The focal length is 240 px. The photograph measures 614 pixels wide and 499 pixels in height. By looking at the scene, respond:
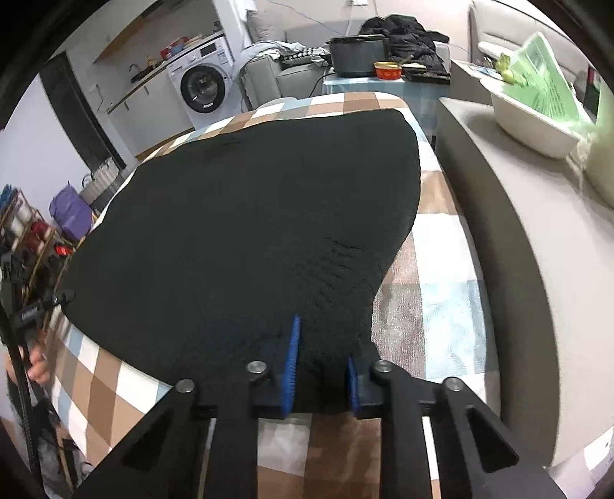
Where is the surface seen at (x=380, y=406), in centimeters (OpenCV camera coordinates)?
(2.1, 4.6, 6.4)

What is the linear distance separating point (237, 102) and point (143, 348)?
2.562 metres

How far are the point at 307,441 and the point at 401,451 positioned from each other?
0.275 ft

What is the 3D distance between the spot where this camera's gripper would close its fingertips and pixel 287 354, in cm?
4.6

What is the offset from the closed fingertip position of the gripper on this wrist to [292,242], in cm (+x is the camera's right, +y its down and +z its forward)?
(-1.6, -5.2, 2.7)

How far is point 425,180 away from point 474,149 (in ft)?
0.199

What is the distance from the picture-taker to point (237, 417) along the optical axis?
0.053 m

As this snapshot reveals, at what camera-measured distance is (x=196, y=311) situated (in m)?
0.143

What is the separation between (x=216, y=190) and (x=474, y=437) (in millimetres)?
266

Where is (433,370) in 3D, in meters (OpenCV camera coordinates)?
(0.066, 0.058, 0.110)

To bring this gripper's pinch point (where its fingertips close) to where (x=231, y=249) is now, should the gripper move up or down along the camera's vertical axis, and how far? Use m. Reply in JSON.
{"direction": "up", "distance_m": 0.049}

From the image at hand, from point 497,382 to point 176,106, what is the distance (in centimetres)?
319.5

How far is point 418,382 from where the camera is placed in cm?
6.9

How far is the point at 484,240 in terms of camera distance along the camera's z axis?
0.496ft

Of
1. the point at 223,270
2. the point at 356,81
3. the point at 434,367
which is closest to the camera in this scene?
the point at 434,367

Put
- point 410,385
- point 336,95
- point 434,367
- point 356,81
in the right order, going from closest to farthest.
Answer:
1. point 410,385
2. point 434,367
3. point 336,95
4. point 356,81

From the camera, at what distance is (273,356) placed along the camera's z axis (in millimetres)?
85

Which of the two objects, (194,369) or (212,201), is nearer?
(194,369)

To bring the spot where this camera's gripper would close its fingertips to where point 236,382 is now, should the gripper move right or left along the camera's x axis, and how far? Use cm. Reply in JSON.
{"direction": "left", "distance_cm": 2.8}

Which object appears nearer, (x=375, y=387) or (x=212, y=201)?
(x=375, y=387)

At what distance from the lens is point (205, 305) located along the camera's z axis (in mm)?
145

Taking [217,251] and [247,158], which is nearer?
[217,251]

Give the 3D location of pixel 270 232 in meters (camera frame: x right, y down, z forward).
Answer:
(-0.032, -0.024, 0.166)

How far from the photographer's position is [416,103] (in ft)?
2.704

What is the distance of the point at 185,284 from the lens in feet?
0.519

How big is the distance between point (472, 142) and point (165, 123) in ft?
10.814

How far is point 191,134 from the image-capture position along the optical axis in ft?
1.708
